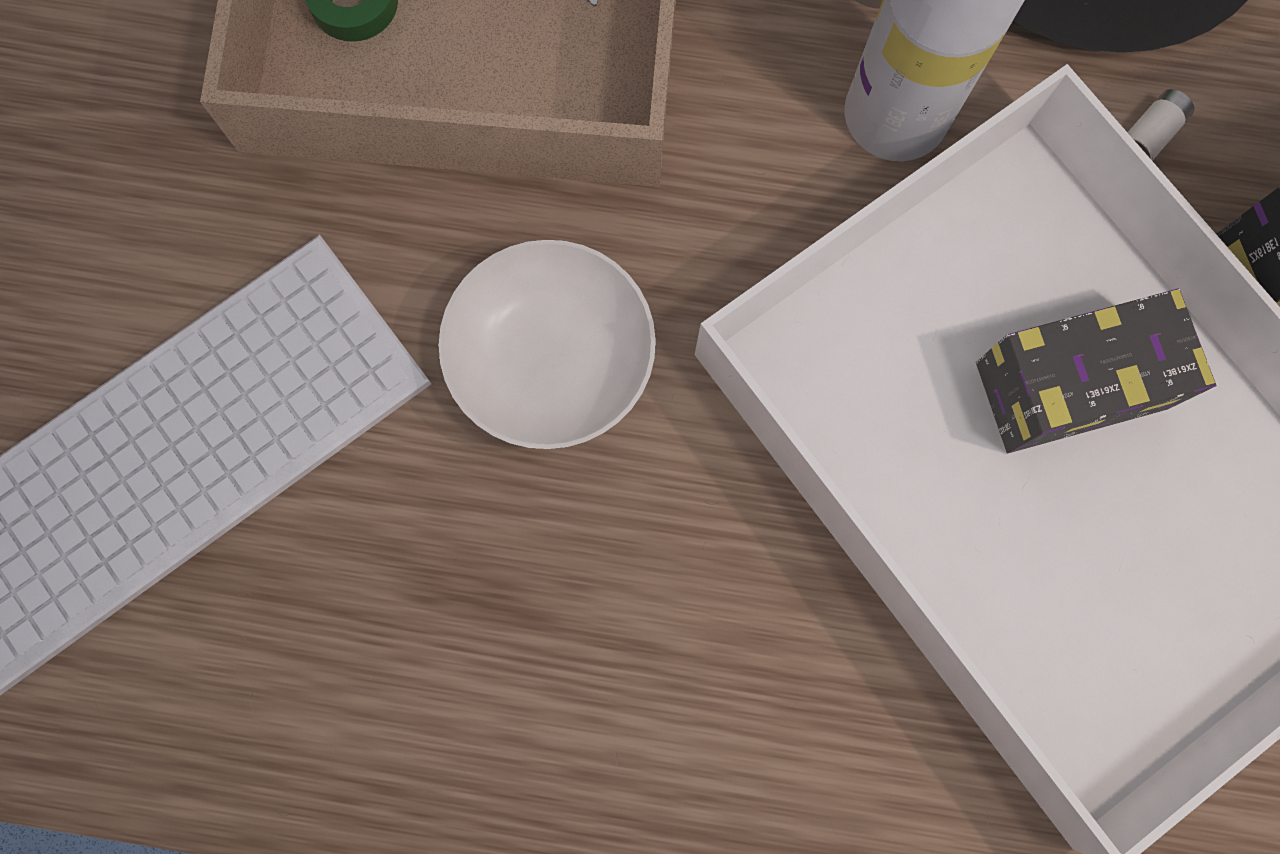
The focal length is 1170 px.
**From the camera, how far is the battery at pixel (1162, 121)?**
Close to 81.5 cm.

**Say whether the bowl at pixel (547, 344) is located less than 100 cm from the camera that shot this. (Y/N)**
Y

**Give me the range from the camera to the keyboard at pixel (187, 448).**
I'd estimate 77.3 cm.

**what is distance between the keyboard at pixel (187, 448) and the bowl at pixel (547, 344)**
I get 24.7 cm.

